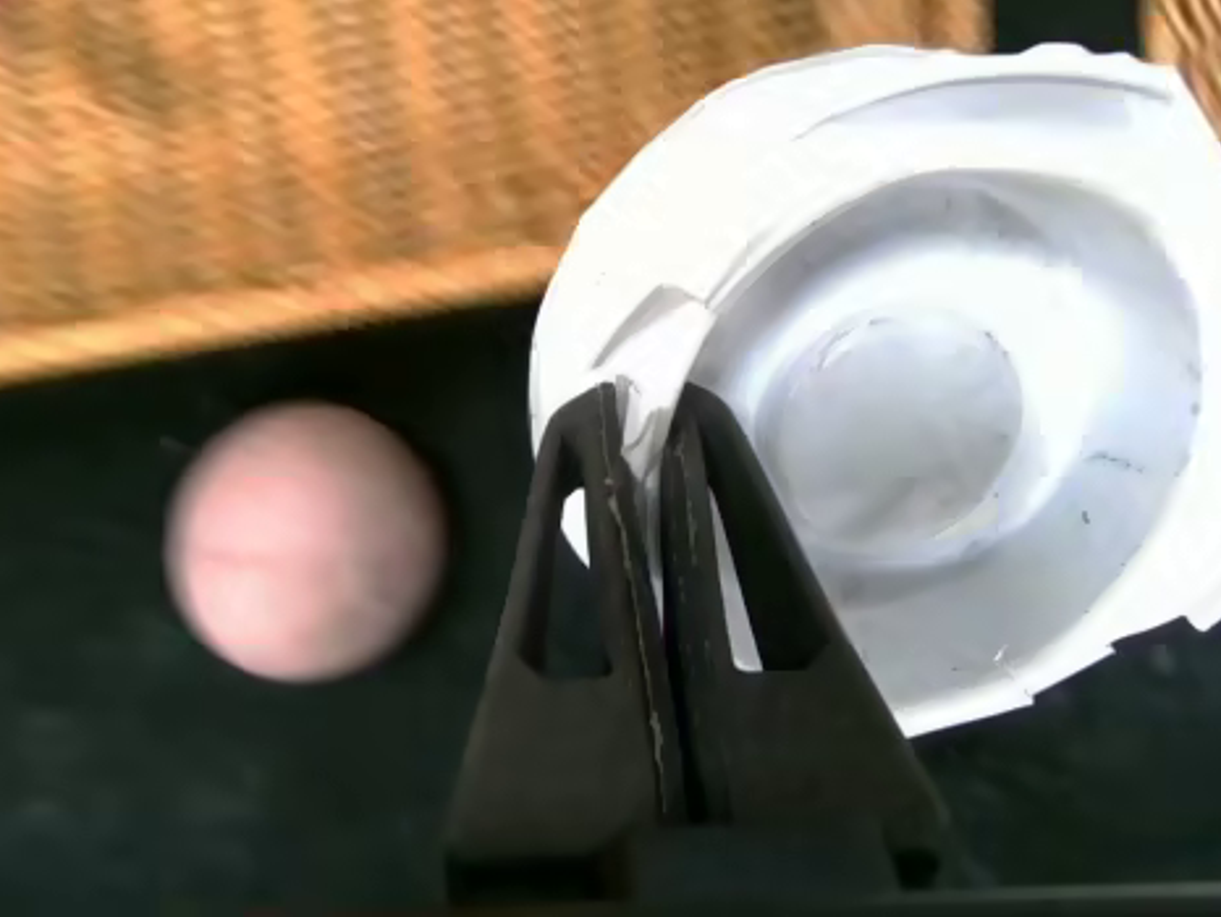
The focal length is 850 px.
The span of the pale mauve ball seen at [307, 520] from edge to edge is 67 mm.
